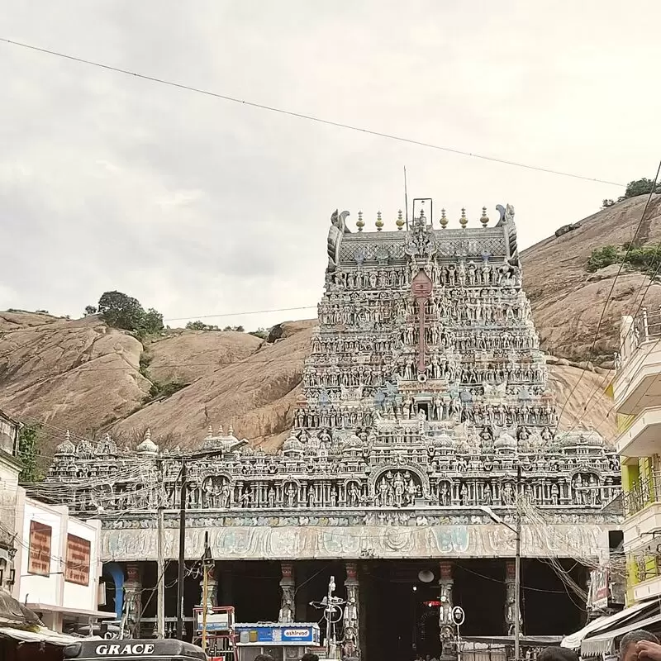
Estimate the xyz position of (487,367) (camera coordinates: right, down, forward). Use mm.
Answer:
(10129, 2366, 68750)

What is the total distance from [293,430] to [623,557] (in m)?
35.2

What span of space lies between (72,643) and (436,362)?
53784 mm

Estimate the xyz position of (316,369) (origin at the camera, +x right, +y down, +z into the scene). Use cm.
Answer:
(-95, 257, 6994)

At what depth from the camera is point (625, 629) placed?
19625 mm

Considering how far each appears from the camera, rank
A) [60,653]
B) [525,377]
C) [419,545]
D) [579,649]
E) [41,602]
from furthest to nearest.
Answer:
[525,377], [419,545], [41,602], [579,649], [60,653]

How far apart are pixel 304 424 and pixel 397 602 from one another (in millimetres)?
12322

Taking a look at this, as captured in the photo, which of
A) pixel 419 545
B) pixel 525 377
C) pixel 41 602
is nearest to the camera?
pixel 41 602

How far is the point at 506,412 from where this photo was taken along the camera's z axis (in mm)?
65688

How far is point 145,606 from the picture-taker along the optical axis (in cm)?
5438

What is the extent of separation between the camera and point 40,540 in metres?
32.0

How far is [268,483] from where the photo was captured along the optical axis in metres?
54.6

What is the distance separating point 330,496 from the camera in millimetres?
53812

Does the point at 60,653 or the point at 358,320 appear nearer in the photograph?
the point at 60,653

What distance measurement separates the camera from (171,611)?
57219 millimetres

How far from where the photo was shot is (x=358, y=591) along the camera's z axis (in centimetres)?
5194

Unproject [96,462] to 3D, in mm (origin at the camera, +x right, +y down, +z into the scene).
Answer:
(-12491, 7027, 56969)

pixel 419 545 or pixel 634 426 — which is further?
pixel 419 545

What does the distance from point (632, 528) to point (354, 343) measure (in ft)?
145

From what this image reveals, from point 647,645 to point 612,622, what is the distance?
1544cm

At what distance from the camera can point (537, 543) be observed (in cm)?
5056

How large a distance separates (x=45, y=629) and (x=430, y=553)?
115 feet

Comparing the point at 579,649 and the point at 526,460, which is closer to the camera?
the point at 579,649
